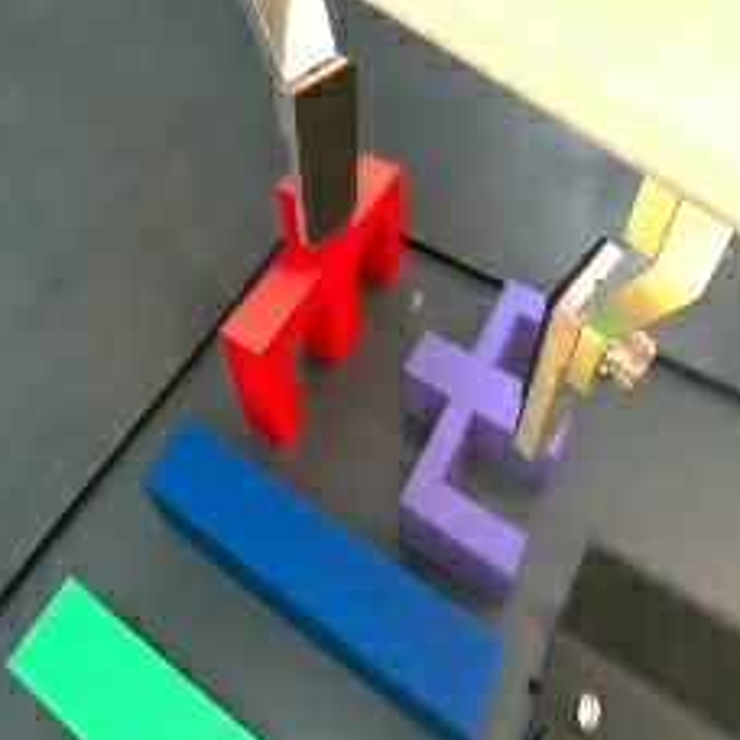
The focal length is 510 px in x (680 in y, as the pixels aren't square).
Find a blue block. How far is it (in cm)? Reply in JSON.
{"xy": [417, 650], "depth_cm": 23.3}
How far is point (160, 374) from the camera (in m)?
0.34
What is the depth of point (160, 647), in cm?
27.1
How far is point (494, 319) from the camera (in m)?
0.34
